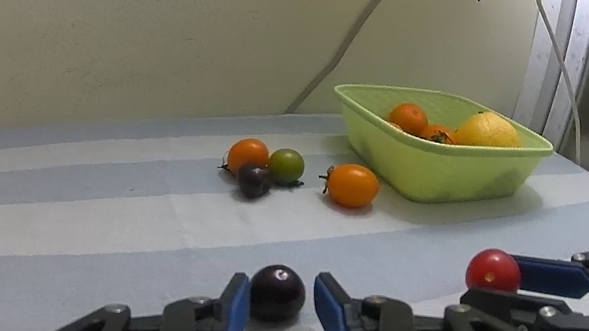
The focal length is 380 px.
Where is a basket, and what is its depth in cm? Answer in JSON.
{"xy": [425, 171], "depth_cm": 27.0}
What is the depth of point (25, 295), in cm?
16.4
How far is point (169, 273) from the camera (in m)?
0.197
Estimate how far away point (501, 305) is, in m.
0.139
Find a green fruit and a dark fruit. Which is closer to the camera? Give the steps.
Green fruit: pixel (285, 164), depth ≈ 28.3 cm
Dark fruit: pixel (277, 289), depth ≈ 15.3 cm
Compare the depths: 15.3 < 28.3
Answer: dark fruit
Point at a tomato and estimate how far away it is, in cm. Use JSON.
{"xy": [490, 268], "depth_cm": 16.0}
